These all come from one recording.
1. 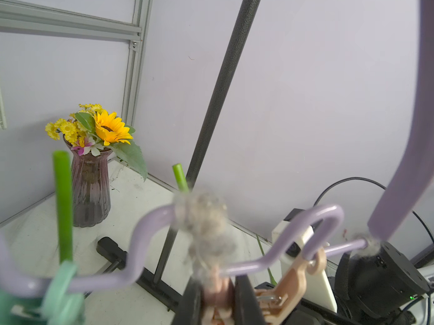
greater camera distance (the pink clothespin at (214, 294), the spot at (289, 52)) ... the spot at (289, 52)
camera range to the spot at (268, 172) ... 0.655 metres
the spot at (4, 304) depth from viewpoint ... 0.078 metres
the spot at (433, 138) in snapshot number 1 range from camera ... 0.067 metres
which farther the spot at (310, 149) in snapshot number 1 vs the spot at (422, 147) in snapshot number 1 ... the spot at (310, 149) in snapshot number 1
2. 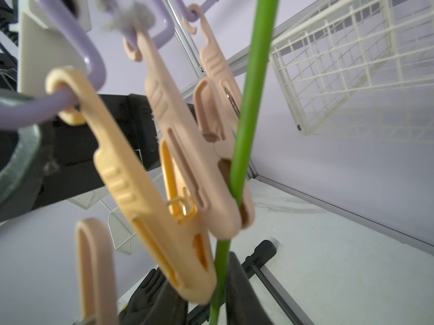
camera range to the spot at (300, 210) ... 0.509 metres
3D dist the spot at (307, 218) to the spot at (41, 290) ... 0.802 metres
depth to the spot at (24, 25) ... 0.090 metres
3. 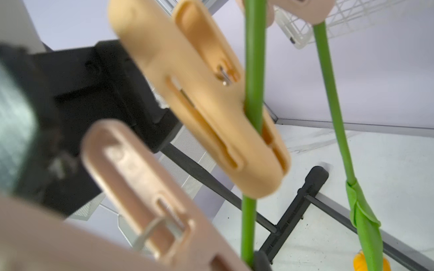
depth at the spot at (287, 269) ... 0.404 metres
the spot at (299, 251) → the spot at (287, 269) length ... 0.036 metres
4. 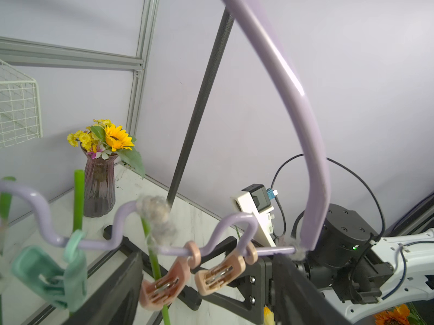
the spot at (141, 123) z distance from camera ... 0.744 metres
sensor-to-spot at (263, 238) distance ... 0.231 metres
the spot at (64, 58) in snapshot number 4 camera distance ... 0.391 metres
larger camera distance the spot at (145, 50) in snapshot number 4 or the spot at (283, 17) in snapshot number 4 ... the spot at (145, 50) in snapshot number 4
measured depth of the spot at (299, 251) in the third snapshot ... 0.406 metres
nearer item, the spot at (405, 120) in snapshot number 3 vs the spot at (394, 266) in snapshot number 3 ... the spot at (394, 266) in snapshot number 3
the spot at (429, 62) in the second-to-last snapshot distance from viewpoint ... 0.285 metres
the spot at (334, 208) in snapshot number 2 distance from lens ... 0.469 metres
